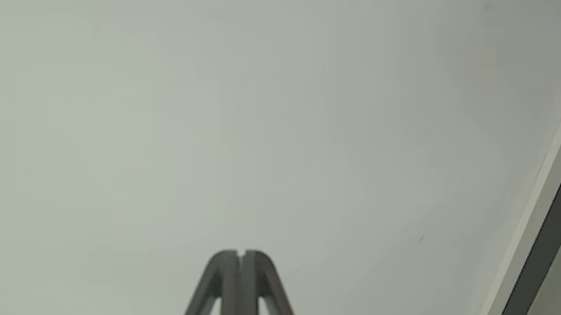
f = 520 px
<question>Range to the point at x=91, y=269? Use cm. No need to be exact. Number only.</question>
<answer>64</answer>
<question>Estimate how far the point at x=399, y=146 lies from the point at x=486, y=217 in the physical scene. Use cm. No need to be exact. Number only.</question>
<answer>16</answer>
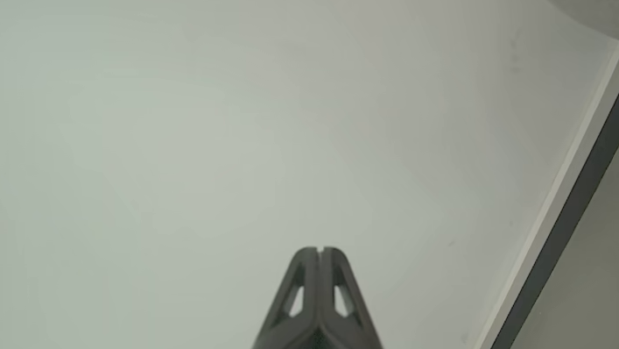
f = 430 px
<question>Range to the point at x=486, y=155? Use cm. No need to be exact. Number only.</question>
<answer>63</answer>
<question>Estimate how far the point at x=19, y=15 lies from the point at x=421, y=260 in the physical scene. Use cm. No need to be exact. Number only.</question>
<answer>63</answer>
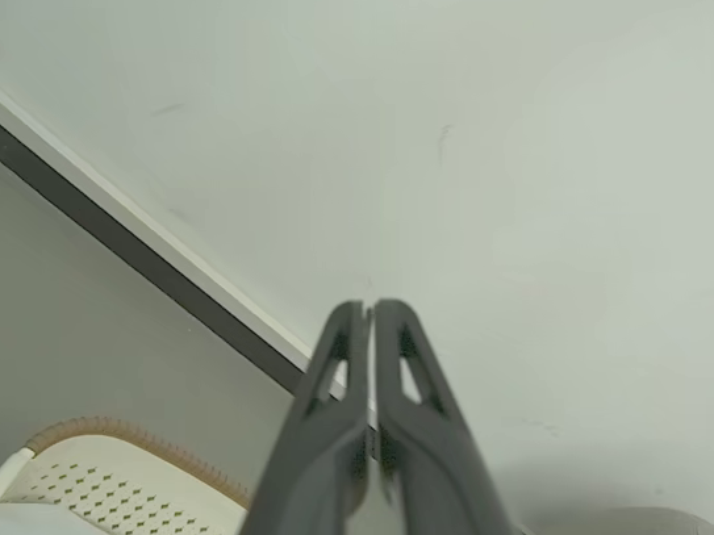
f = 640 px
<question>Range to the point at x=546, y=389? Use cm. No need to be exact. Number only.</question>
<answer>81</answer>
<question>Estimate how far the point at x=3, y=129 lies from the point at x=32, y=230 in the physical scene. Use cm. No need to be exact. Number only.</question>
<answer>12</answer>
